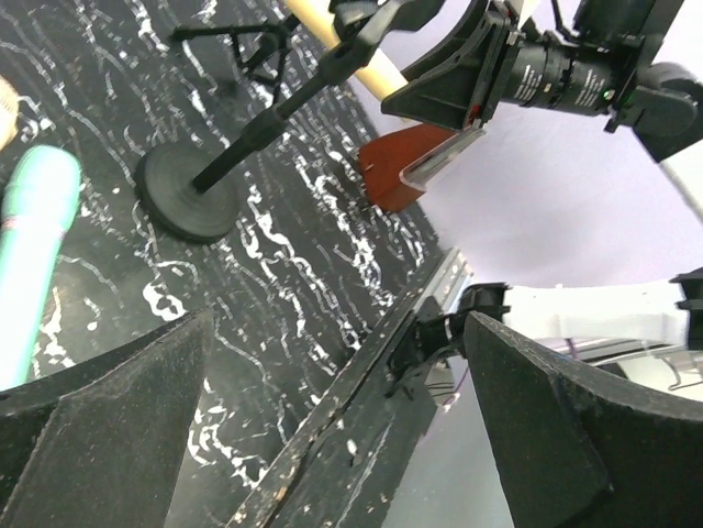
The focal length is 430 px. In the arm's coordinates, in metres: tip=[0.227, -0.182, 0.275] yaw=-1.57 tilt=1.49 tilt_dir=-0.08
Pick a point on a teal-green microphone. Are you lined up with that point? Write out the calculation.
Teal-green microphone: pixel (40, 202)
Going straight down, the gripper lands at: (72, 431)
Gap right in the picture ≈ -0.081 m
Gap up in the picture ≈ 0.131 m
Picture right, in the arm's axes = (cos(yaw), sin(yaw)) = (cos(-1.57), sin(-1.57)) = (0.001, -1.000)
Picture up, in the arm's axes = (-sin(yaw), cos(yaw)) = (1.000, 0.001)
Move = gap right × picture right + gap up × picture up = -0.081 × (0.001, -1.000) + 0.131 × (1.000, 0.001) = (0.131, 0.081) m
New position = tip + move = (0.227, -0.182) + (0.131, 0.081) = (0.358, -0.101) m
Distance to move = √(0.131² + 0.081²) = 0.154 m
Lined up (within 0.02 m)? 0.154 ≥ 0.02, so no
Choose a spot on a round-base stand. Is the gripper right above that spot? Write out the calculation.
Round-base stand: pixel (196, 217)
Going straight down, the gripper lands at: (72, 431)
Gap right in the picture ≈ 0.038 m
Gap up in the picture ≈ 0.203 m
Picture right, in the arm's axes = (cos(yaw), sin(yaw)) = (cos(-1.57), sin(-1.57)) = (0.001, -1.000)
Picture up, in the arm's axes = (-sin(yaw), cos(yaw)) = (1.000, 0.001)
Move = gap right × picture right + gap up × picture up = 0.038 × (0.001, -1.000) + 0.203 × (1.000, 0.001) = (0.203, -0.038) m
New position = tip + move = (0.227, -0.182) + (0.203, -0.038) = (0.430, -0.220) m
Distance to move = √(0.203² + (-0.038)²) = 0.207 m
Lined up (within 0.02 m)? 0.207 ≥ 0.02, so no
